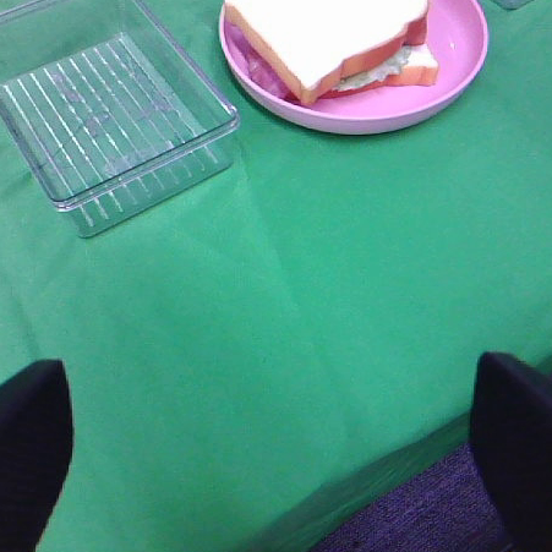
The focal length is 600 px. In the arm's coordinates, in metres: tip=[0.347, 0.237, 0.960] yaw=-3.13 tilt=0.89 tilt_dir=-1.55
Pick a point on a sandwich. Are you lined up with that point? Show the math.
Sandwich: pixel (333, 23)
Spot straight below the gripper: (259, 520)
Offset right in the image ~ 0.051 m
Offset up in the image ~ 0.343 m
Image right, in the arm's axes = (cos(yaw), sin(yaw)) = (cos(-3.13), sin(-3.13)) = (-1.000, -0.012)
Image up, in the arm's axes = (-sin(yaw), cos(yaw)) = (0.012, -1.000)
Move = offset right * image right + offset up * image up = 0.051 * (-1.000, -0.012) + 0.343 * (0.012, -1.000) = (-0.047, -0.344) m
Target = tip + move = (0.347, 0.237) + (-0.047, -0.344) = (0.300, -0.107) m
Length of the move = sqrt((-0.047)**2 + (-0.344)**2) = 0.347 m
Lined up (within 0.02 m)? 0.347 >= 0.02, so no
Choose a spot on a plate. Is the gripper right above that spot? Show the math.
Plate: pixel (370, 107)
Spot straight below the gripper: (259, 520)
Offset right in the image ~ 0.081 m
Offset up in the image ~ 0.290 m
Image right, in the arm's axes = (cos(yaw), sin(yaw)) = (cos(-3.13), sin(-3.13)) = (-1.000, -0.012)
Image up, in the arm's axes = (-sin(yaw), cos(yaw)) = (0.012, -1.000)
Move = offset right * image right + offset up * image up = 0.081 * (-1.000, -0.012) + 0.290 * (0.012, -1.000) = (-0.078, -0.291) m
Target = tip + move = (0.347, 0.237) + (-0.078, -0.291) = (0.269, -0.054) m
Length of the move = sqrt((-0.078)**2 + (-0.291)**2) = 0.301 m
Lined up (within 0.02 m)? 0.301 >= 0.02, so no
